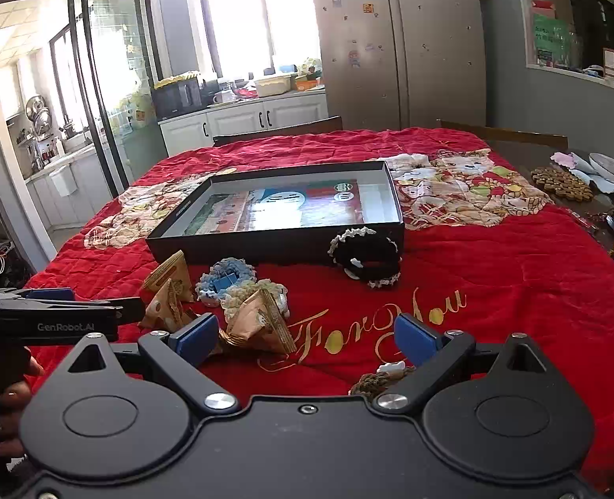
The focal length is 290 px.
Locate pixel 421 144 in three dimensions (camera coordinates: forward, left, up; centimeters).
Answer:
(62.1, -26.6, 24.4)

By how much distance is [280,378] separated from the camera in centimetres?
21.5

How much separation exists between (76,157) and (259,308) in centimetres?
296.7

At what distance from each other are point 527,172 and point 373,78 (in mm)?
1120

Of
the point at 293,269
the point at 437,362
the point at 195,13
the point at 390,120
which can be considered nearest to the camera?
the point at 437,362

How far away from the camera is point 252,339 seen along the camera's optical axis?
212mm

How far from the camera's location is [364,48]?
48.72 inches

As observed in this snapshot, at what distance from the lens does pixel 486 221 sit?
1.140 ft

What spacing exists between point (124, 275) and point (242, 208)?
0.211m

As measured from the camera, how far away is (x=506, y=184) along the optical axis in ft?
1.380

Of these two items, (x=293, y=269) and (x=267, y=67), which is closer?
(x=293, y=269)

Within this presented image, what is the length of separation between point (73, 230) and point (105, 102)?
174.9cm

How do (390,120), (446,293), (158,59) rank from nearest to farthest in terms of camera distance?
(446,293), (390,120), (158,59)

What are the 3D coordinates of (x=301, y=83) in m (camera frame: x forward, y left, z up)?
(1.861, 0.041, 1.178)

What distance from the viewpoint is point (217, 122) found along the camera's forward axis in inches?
76.71

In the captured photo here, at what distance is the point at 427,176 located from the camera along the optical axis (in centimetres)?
48.2

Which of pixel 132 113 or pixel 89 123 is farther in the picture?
pixel 132 113

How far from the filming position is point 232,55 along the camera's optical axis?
2049 mm

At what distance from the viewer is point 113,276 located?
0.362m

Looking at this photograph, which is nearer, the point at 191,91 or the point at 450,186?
the point at 450,186

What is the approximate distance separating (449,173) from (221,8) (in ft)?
8.197

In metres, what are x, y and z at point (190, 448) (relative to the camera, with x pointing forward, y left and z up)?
(0.042, 0.021, -0.036)

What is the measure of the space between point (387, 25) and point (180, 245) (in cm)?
149.8
